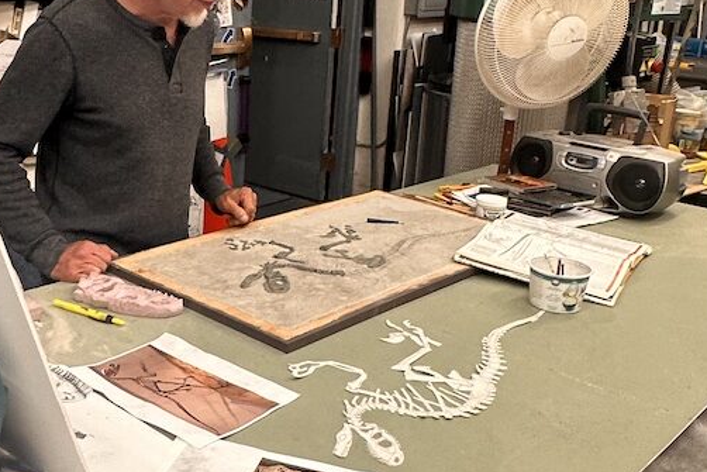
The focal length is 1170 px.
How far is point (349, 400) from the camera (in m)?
1.457
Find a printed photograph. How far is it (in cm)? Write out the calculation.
Position in the image: (185, 390)
Opposite edges: (93, 365), (264, 414)
Span in the image = sqrt((264 - 93)^2 + (414 - 365)^2) = 178 px
Actual span: about 22.2 cm
Distance from the camera = focal length * actual span / span in the image = 1170 * 22.2 / 178 = 145.9 cm
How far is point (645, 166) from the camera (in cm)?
219.6
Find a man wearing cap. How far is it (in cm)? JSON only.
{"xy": [120, 93], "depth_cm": 191.0}
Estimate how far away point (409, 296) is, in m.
1.752
